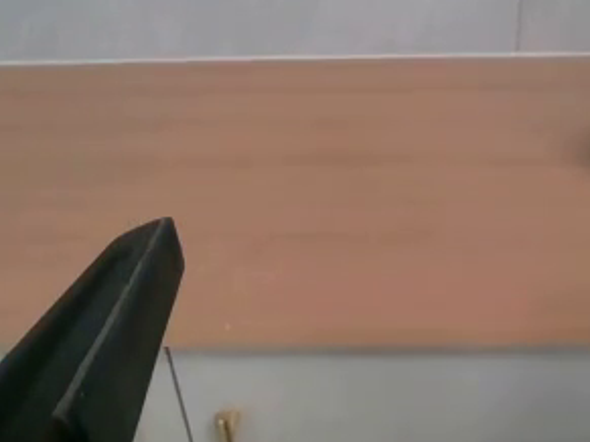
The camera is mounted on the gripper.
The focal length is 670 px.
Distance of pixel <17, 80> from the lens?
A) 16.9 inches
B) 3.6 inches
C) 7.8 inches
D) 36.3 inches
D
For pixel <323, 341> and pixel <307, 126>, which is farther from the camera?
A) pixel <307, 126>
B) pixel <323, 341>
A
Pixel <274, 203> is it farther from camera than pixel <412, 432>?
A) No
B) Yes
B
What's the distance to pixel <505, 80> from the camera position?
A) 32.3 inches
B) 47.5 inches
A
